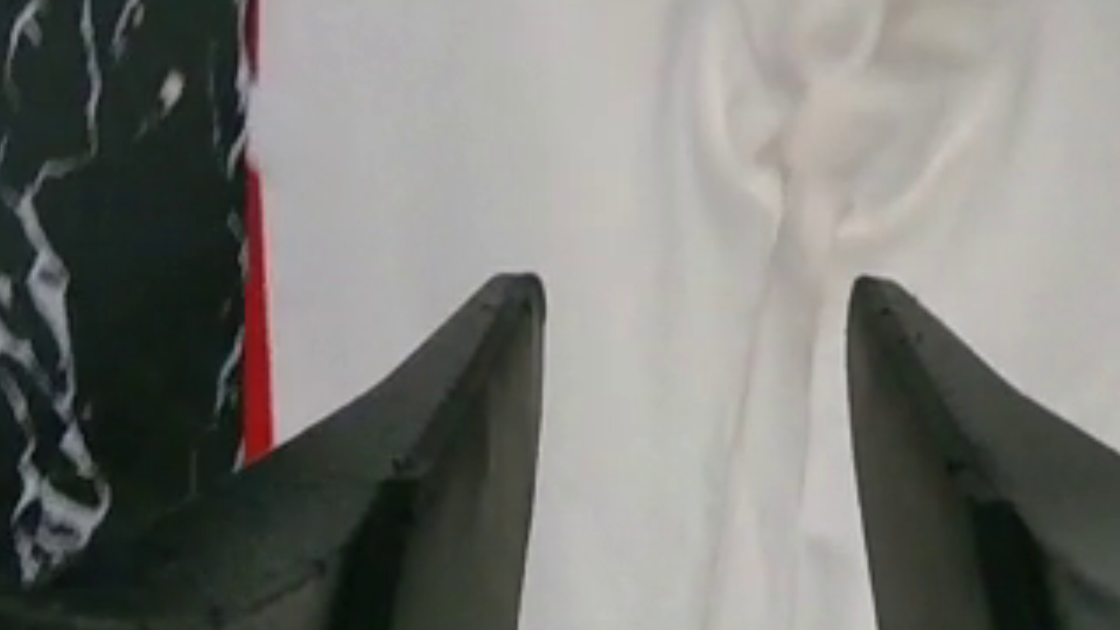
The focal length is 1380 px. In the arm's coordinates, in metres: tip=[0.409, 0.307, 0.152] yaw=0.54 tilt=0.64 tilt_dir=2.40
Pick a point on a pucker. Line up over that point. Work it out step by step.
Pucker: pixel (817, 117)
Spot straight below the gripper: (834, 65)
Offset right in the picture: about -0.003 m
Offset up in the picture: about -0.011 m
Picture right, in the arm's axes = (cos(yaw), sin(yaw)) = (cos(0.54), sin(0.54)) = (0.858, 0.514)
Picture up, in the arm's axes = (-sin(yaw), cos(yaw)) = (-0.514, 0.858)
Move = offset right * picture right + offset up * picture up = -0.003 * (0.858, 0.514) + (-0.011) * (-0.514, 0.858) = (0.003, -0.011) m
New position = tip + move = (0.409, 0.307) + (0.003, -0.011) = (0.412, 0.296) m
Length of the move = sqrt(0.003^2 + (-0.011)^2) = 0.011 m
Lined up to begin with (within 0.02 m)? 0.011 < 0.02, so yes
